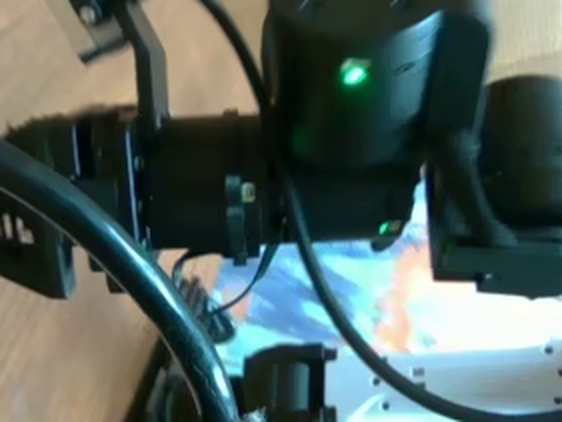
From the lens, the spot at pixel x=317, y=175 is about 249 millimetres away.
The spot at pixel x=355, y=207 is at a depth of 256 millimetres.
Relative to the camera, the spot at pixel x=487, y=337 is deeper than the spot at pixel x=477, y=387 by 736 millimetres.
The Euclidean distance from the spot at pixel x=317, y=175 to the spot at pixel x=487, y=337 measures 1019 millimetres.
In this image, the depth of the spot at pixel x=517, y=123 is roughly 262 millimetres.
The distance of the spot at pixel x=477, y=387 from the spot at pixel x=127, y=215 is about 297 millimetres.
